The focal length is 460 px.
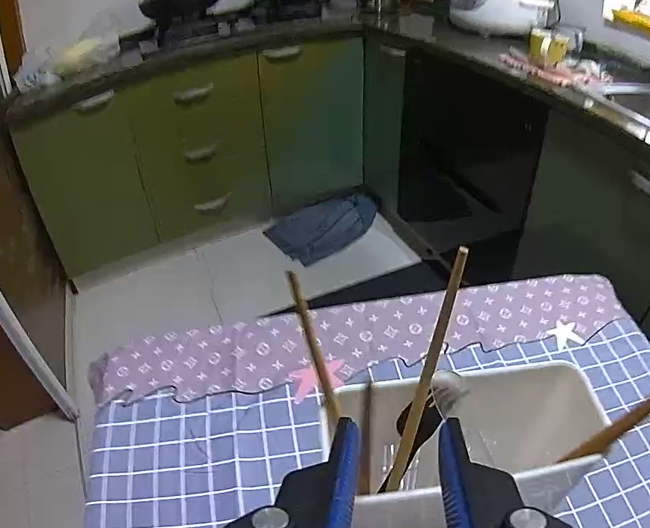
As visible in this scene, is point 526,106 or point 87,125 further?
point 87,125

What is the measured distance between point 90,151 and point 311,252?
2.976ft

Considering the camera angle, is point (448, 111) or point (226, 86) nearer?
point (448, 111)

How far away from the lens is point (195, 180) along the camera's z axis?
164.0 cm

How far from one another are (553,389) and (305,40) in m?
1.528

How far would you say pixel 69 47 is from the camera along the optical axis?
1.374 meters

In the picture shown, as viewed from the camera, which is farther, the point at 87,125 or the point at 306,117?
the point at 306,117

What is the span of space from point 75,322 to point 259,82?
1.089 m

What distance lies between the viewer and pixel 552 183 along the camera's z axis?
0.958 m

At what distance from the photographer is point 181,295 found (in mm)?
1620

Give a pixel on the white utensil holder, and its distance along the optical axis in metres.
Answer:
(521, 422), 0.243 metres

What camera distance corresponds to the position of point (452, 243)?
4.803 feet

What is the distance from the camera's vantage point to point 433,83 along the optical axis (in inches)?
49.84

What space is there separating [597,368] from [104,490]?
0.493 metres

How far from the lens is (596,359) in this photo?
1.343ft

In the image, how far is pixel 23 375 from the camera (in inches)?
43.92

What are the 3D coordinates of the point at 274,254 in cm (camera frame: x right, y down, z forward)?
(-19.5, -3.9, 177.0)

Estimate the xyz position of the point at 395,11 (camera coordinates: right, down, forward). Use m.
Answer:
(0.248, -1.045, 1.678)
